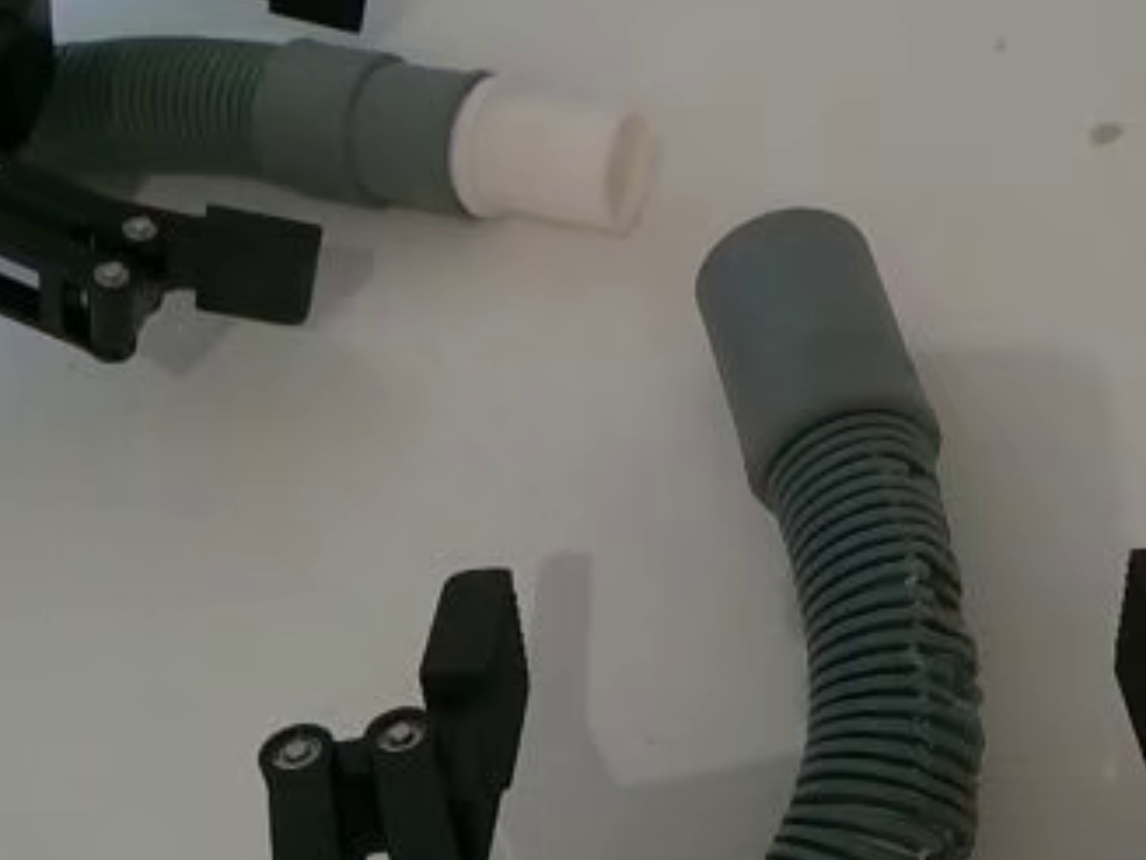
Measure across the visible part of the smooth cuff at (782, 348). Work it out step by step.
Physical span ≈ 2.5 cm
Edge pixels: (718, 372), (892, 309)
Span in the image = √((892 - 718)² + (372 - 309)²) = 185 px
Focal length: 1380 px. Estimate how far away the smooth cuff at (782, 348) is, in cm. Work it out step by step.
Distance from the camera = focal length × physical span / span in the image = 1380 × 2.5 / 185 = 18.6 cm
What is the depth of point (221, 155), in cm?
22.8
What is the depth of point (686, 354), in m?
0.215
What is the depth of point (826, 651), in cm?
16.6
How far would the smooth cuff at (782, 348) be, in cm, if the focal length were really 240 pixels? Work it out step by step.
Distance from the camera = focal length × physical span / span in the image = 240 × 2.5 / 185 = 3.2 cm
